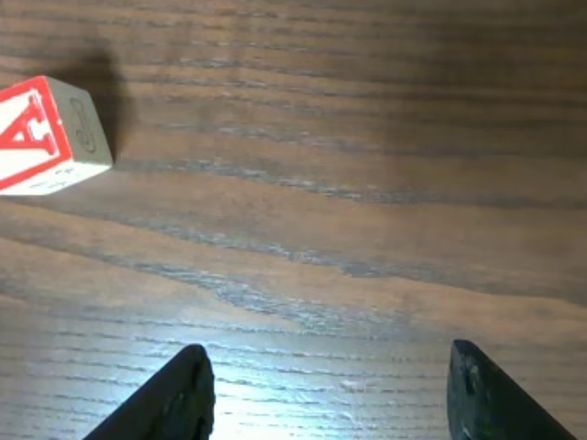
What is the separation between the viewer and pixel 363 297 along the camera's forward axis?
0.640 ft

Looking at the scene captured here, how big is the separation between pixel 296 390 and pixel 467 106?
0.378 feet

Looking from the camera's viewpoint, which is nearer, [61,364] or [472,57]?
[472,57]

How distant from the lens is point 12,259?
20.9 cm

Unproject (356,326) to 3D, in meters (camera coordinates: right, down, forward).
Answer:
(0.022, 0.037, 0.196)

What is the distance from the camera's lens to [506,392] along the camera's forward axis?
7.4 cm

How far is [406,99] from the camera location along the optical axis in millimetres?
191

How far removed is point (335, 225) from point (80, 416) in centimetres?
11.5

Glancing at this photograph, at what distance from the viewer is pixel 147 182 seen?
0.202 m

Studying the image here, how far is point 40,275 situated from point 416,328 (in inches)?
5.35

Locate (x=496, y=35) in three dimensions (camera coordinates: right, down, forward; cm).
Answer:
(7.0, -6.4, 18.6)

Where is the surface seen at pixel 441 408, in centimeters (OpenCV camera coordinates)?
(5.1, 6.4, 19.3)

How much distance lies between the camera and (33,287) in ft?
0.684

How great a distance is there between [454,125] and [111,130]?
0.400 feet

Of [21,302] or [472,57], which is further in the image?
[21,302]

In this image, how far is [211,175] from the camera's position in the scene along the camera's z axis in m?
0.200

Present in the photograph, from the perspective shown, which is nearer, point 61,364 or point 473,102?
point 473,102

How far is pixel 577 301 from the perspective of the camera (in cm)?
18.7

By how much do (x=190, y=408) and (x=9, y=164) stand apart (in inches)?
4.98

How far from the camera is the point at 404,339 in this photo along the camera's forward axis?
0.636 feet

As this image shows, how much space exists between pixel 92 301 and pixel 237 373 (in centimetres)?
5.8
